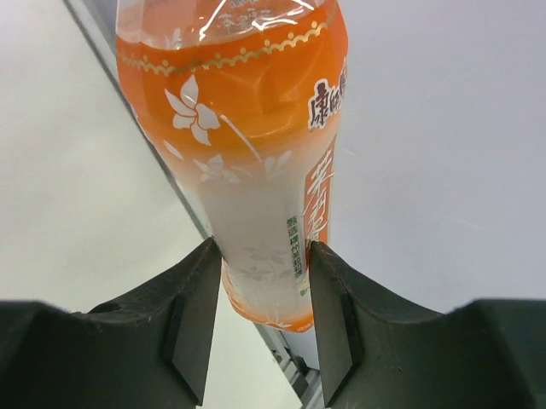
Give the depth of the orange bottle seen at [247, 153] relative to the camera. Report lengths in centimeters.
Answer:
8.4 cm
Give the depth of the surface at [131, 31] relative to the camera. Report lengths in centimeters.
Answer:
7.1 cm
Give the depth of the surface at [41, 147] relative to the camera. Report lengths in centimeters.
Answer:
21.7 cm
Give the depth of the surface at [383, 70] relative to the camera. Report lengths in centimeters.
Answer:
16.9 cm
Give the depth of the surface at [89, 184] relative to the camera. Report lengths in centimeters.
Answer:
24.0 cm
